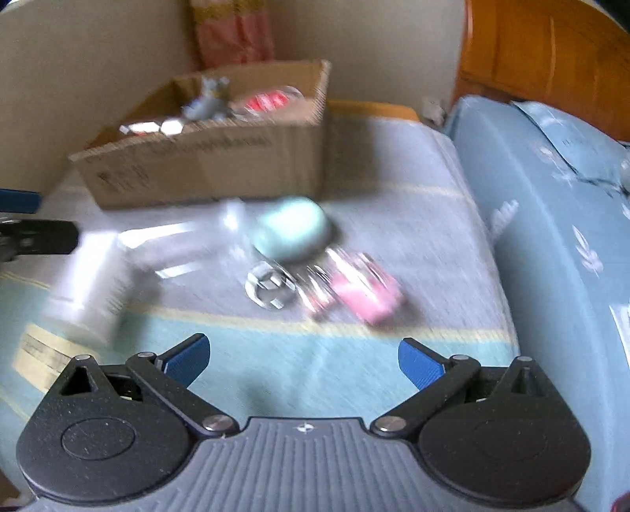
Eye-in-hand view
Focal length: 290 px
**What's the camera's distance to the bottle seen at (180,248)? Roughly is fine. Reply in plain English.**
Approximately 23 centimetres.

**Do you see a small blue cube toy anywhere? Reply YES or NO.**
NO.

